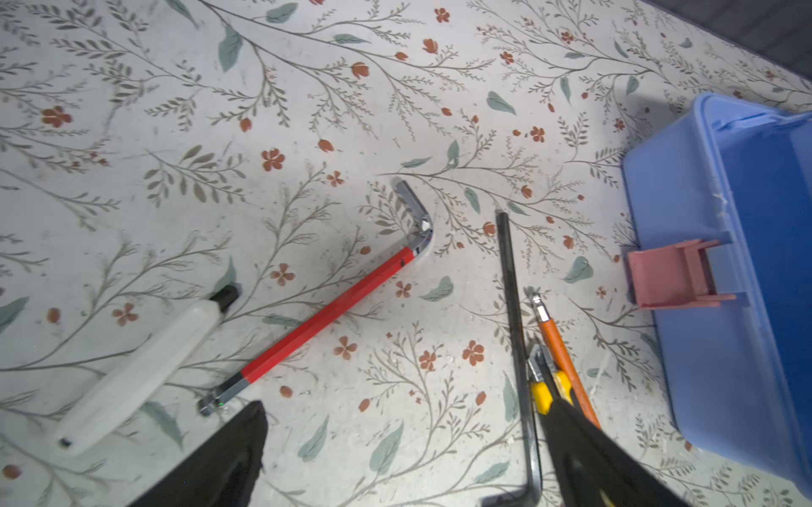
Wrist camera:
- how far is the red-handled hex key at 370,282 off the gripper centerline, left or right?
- 0.022 m left
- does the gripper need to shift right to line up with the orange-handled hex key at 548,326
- yes
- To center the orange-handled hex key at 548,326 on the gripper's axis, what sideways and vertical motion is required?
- 0.112 m right, 0.058 m down
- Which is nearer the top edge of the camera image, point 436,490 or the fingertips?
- the fingertips
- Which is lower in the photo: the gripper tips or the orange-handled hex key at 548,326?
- the gripper tips
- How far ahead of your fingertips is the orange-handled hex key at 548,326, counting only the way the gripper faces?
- roughly 0.111 m
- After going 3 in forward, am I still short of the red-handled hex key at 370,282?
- yes
